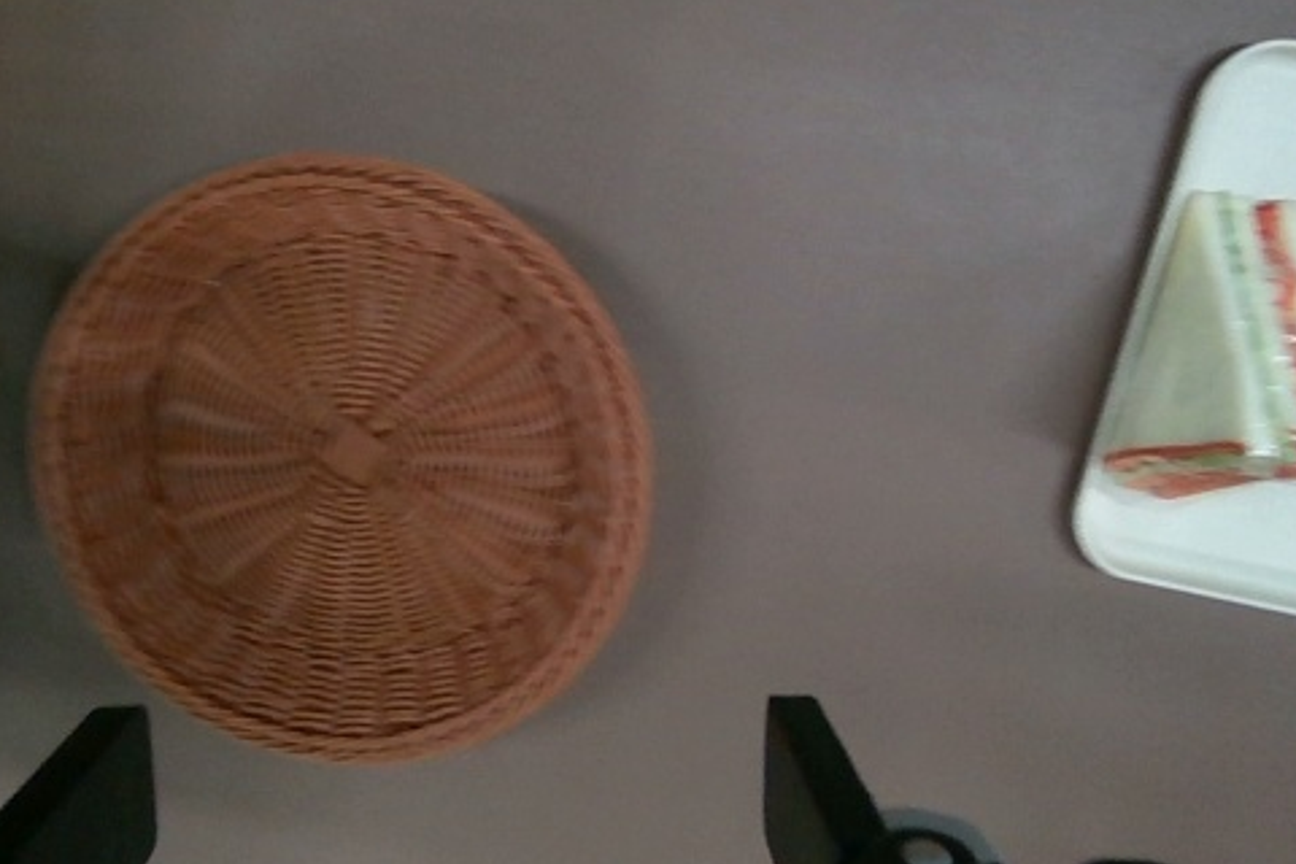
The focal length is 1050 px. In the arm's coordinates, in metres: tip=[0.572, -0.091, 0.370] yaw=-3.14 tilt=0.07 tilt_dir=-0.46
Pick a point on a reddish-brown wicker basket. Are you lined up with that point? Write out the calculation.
Reddish-brown wicker basket: pixel (341, 446)
Spot straight below the gripper: (617, 389)
Gap right in the picture ≈ -0.141 m
Gap up in the picture ≈ -0.036 m
Picture right, in the arm's axes = (cos(yaw), sin(yaw)) = (cos(-3.14), sin(-3.14)) = (-1.000, -0.002)
Picture up, in the arm's axes = (-sin(yaw), cos(yaw)) = (0.002, -1.000)
Move = gap right × picture right + gap up × picture up = -0.141 × (-1.000, -0.002) + (-0.036) × (0.002, -1.000) = (0.141, 0.036) m
Goal = tip + move = (0.572, -0.091) + (0.141, 0.036) = (0.713, -0.055) m
Length of the move = √(0.141² + 0.036²) = 0.146 m
Lined up (within 0.02 m)? 0.146 ≥ 0.02, so no
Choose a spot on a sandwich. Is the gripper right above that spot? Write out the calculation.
Sandwich: pixel (1224, 355)
Spot straight below the gripper: (617, 389)
Gap right in the picture ≈ 0.263 m
Gap up in the picture ≈ 0.016 m
Picture right, in the arm's axes = (cos(yaw), sin(yaw)) = (cos(-3.14), sin(-3.14)) = (-1.000, -0.002)
Picture up, in the arm's axes = (-sin(yaw), cos(yaw)) = (0.002, -1.000)
Move = gap right × picture right + gap up × picture up = 0.263 × (-1.000, -0.002) + 0.016 × (0.002, -1.000) = (-0.263, -0.017) m
Goal = tip + move = (0.572, -0.091) + (-0.263, -0.017) = (0.309, -0.108) m
Length of the move = √((-0.263)² + (-0.017)²) = 0.264 m
Lined up (within 0.02 m)? 0.264 ≥ 0.02, so no
